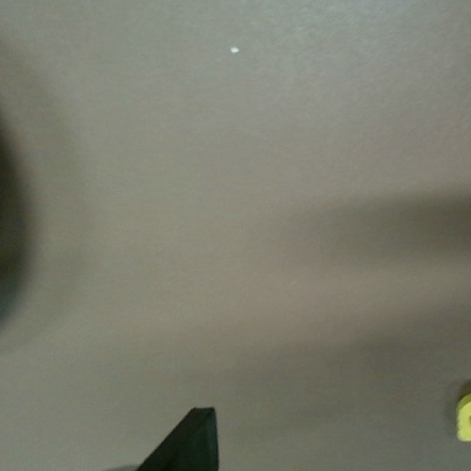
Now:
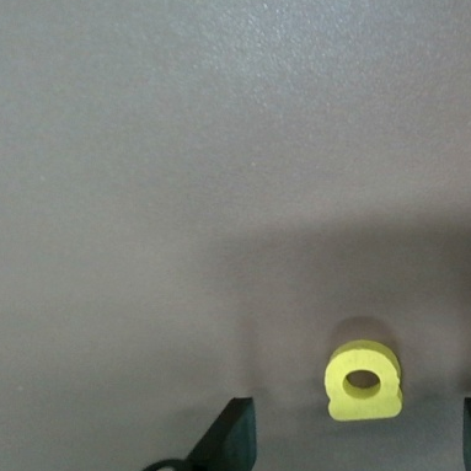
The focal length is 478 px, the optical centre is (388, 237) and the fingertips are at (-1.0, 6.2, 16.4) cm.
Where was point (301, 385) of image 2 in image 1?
[437, 416]
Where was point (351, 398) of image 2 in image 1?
out of view
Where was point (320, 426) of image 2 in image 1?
[448, 442]
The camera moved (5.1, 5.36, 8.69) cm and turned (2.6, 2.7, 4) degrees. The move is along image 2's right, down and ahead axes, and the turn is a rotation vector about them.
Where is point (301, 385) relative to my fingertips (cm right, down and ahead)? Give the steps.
Match in image 1: (437, 416)
Lens distortion: small
Without the rotation = (437, 416) rotated by (-2.6, -2.7, -4) degrees = (428, 437)
Disparity in x = 428 - 301 = 127 px
Pixels from centre = 428 - 388 = 40 px
Depth = (focal length × move right - pixels from centre × move ahead) / disparity = (478 × 5.1 - 40 × 8.69) / 127 = (2437.8 - 347.6) / 127 = 2090.2 / 127 = 16.5 cm
Right of the camera = (x - centre x) × depth / focal length = (301 - 388) × 16.5 / 478 = -3.0 cm
Down from the camera = (y - centre y) × depth / focal length = (385 - 237) × 16.5 / 478 = 5.1 cm
Offset = (right, down, depth) - fingertips = (-3.0, 5.1, 16.5) - (-1.0, 6.2, 16.4) = (-2.0, -1.1, 0.1) cm
Between the fingers? maybe
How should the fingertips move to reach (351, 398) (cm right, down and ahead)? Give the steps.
Match in image 1: out of view, so can't triangulate
Depth by eye ≈ 15.3 cm
Right of the camera = (x - centre x) × depth / focal length = (351 - 388) × 15.3 / 478 = -1.2 cm
Down from the camera = (y - centre y) × depth / focal length = (398 - 237) × 15.3 / 478 = 5.2 cm
Offset = (right, down, depth) - fingertips = (-1.2, 5.2, 15.3) - (-1.0, 6.2, 16.4) = (-0.2, -1.0, -1.1) cm
Between the fingers? maybe
